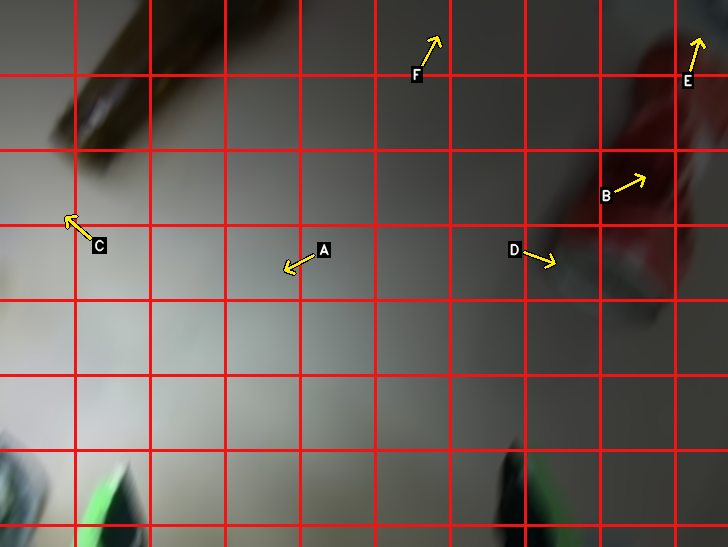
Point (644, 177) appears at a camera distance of 25.6 cm.
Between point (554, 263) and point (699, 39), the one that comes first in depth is point (554, 263).
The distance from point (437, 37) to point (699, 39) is 155.6 cm.
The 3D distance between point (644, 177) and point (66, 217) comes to 23.0 cm.
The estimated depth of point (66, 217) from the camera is 24.2 cm.
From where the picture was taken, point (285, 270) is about 25.7 cm away.
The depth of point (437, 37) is 29.1 cm.
